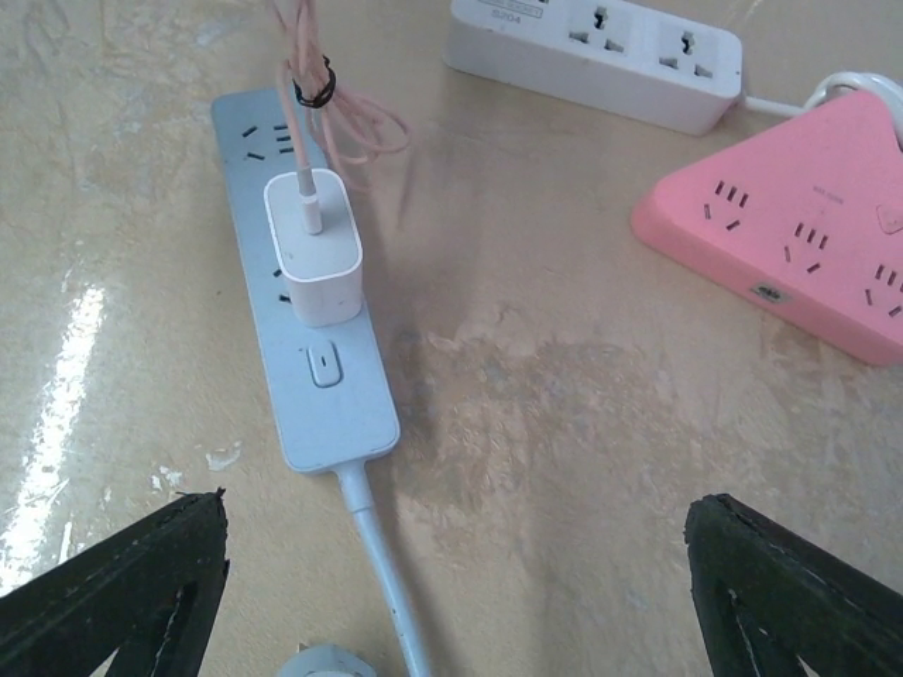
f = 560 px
How far is the white power strip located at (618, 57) from the fingertips along the camera's axes (x forward, y right, z down)? Express x, y, z in cm as the signed offset from the fingertips to it.
18.9, 8.6, -17.8
Position of the socket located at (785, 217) w.r.t. the fingertips, camera axes x forward, y right, z down, in cm.
16.3, 15.7, -8.9
If the gripper had to move its fingertip point to the plug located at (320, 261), what x, y, z displacement in cm along the camera axes (x forward, y right, z down) would that be?
8.5, -4.3, -5.7
